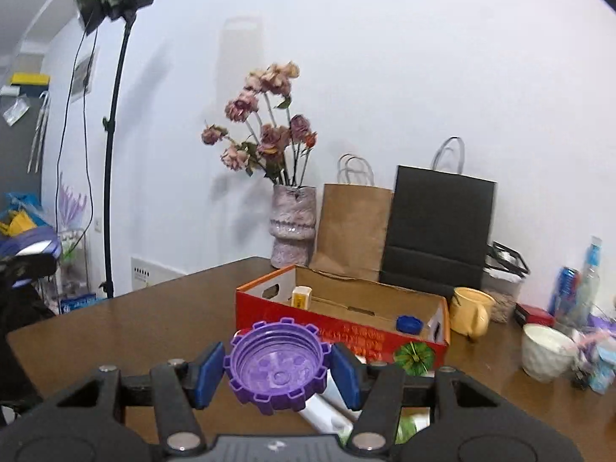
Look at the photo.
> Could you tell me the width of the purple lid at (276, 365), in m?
Looks like 0.043 m.
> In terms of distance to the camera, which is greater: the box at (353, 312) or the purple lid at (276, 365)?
The box is deeper.
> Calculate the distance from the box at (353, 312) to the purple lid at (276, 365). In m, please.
approx 0.532 m
